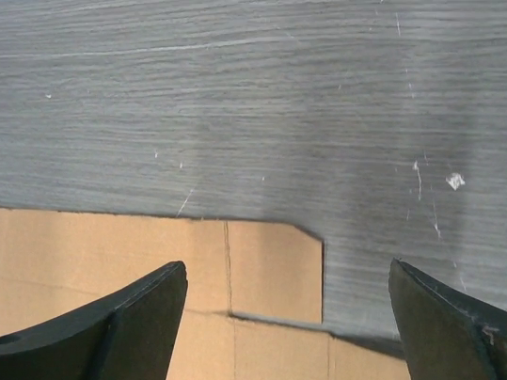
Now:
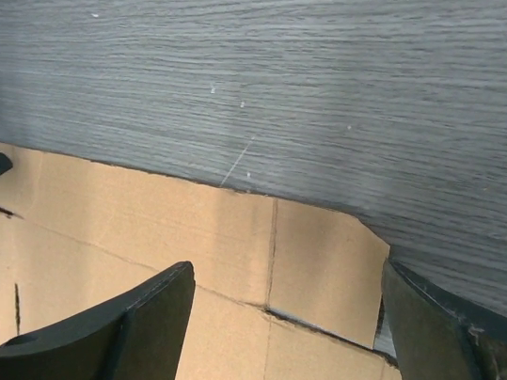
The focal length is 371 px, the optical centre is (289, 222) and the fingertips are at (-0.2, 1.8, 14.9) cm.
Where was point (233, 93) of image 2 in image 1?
[173, 157]
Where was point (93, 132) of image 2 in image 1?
[51, 193]
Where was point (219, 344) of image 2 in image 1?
[193, 354]
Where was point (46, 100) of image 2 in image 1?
[3, 167]
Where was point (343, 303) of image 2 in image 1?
[293, 293]
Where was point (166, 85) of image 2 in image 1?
[116, 152]
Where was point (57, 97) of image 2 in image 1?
[14, 164]
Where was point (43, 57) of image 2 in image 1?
out of view
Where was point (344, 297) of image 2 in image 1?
[293, 288]
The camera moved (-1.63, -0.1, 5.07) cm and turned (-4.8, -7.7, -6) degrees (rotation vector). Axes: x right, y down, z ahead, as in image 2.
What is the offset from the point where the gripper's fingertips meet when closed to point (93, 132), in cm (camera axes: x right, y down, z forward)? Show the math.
Match in image 1: (51, 193)
Lens distortion: too large to triangulate
Depth: about 24.4 cm
Right of the camera = (x - centre x) * depth / focal length = (93 - 289) * 24.4 / 371 = -12.9 cm
Down from the camera = (y - centre y) * depth / focal length = (132 - 222) * 24.4 / 371 = -5.9 cm
Offset = (right, down, depth) - fingertips = (-12.9, -5.9, 24.4) - (-0.2, 1.8, 14.9) = (-12.7, -7.7, 9.5) cm
If I closed now, would that point be between the fingertips? no
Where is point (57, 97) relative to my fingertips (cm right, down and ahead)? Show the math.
Match in image 1: (14, 164)
Lens distortion: too large to triangulate
Depth: about 26.0 cm
Right of the camera: about -16.5 cm
Down from the camera: about -8.9 cm
Offset = (right, down, depth) - fingertips = (-16.5, -8.9, 26.0) - (-0.2, 1.8, 14.9) = (-16.3, -10.7, 11.1) cm
If I closed now, would that point be between the fingertips? no
